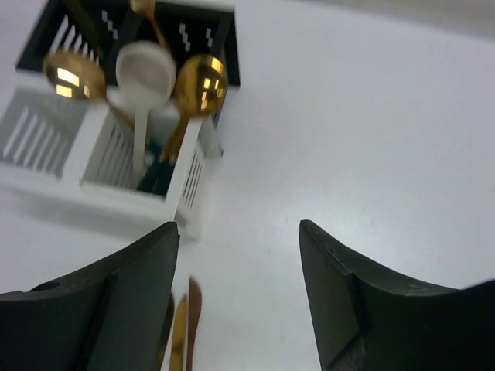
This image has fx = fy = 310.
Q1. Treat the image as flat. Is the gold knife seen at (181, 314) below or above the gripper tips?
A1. below

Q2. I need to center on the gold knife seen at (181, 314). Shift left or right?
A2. left

